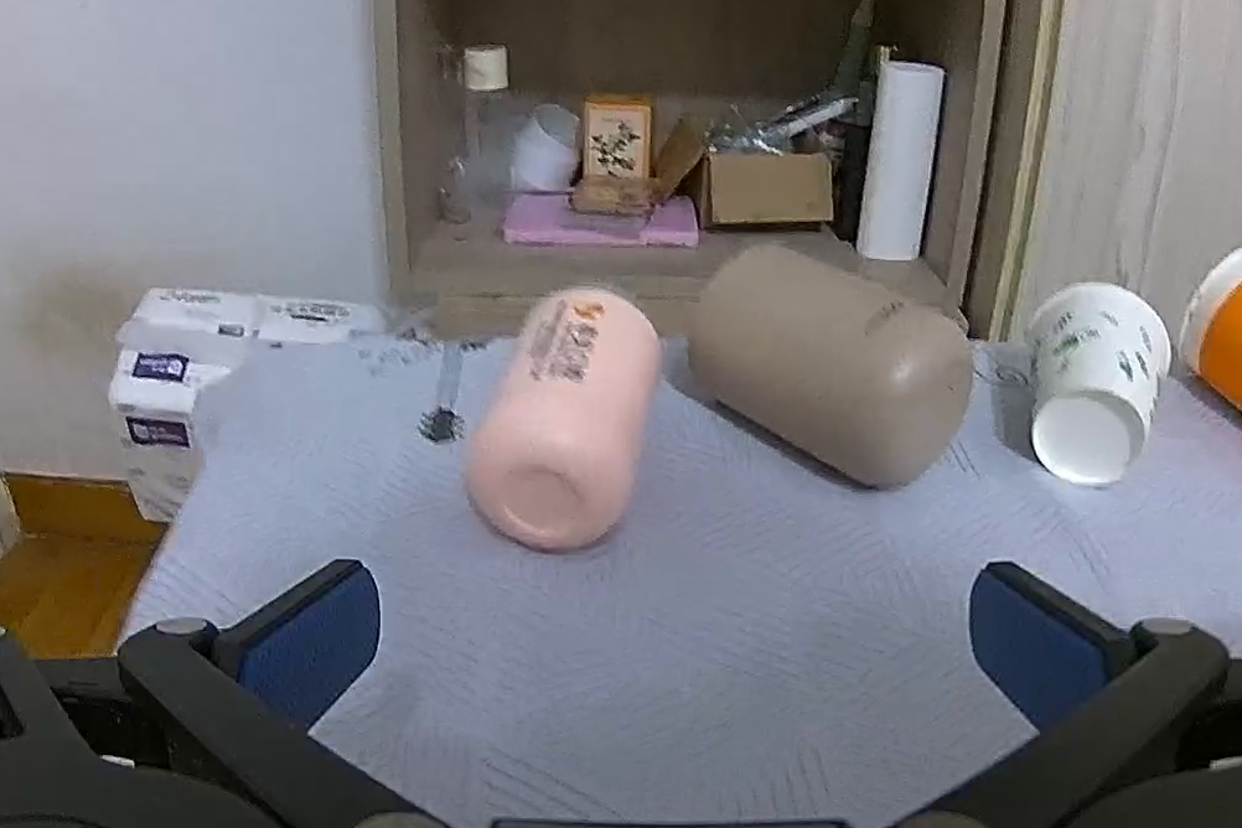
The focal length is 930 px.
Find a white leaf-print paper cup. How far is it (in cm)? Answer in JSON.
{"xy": [1097, 379], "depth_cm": 36.0}
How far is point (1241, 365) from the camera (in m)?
0.417
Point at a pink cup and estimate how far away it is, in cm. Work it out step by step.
Position in the image: (564, 417)
Endpoints: (497, 383), (641, 455)
Size in the image = √((641 − 497)² + (455 − 383)²) = 161 px
True size ≈ 5.6 cm
Distance = focal length × true size / size in the image = 930 × 5.6 / 161 = 32.3 cm
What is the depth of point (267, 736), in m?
0.071
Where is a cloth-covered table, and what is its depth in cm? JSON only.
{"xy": [754, 656], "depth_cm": 28.7}
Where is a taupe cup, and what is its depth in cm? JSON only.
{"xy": [831, 361], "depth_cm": 35.1}
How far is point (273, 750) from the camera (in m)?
0.069
